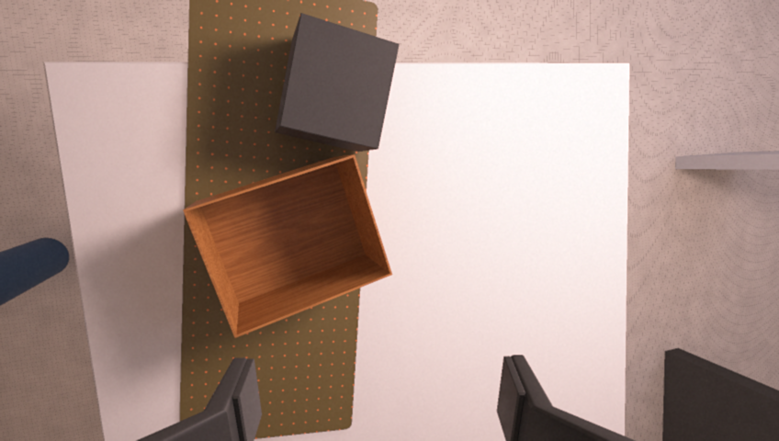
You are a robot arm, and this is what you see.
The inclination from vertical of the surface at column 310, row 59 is 90 degrees.
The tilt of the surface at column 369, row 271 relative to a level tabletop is 90 degrees.
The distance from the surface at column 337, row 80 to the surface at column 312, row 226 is 17.7 cm.
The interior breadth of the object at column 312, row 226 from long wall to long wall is 12.3 cm.
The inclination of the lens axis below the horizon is 72 degrees.
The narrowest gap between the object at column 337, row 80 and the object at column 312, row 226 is 1.2 cm.
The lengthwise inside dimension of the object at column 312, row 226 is 15.8 cm.
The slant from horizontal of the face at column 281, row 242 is 0 degrees.
